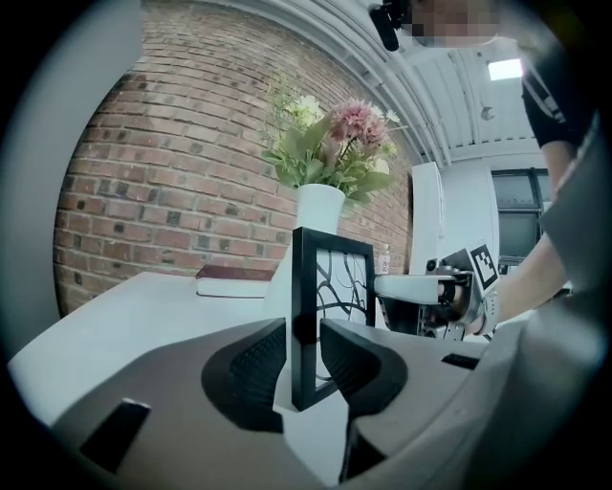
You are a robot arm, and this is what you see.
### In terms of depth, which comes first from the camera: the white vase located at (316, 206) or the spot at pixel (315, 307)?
spot at pixel (315, 307)

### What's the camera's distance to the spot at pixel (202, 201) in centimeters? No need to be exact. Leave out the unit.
38

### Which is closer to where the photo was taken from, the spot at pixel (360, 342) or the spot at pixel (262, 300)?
spot at pixel (360, 342)

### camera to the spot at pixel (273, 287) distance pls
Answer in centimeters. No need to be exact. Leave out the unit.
14

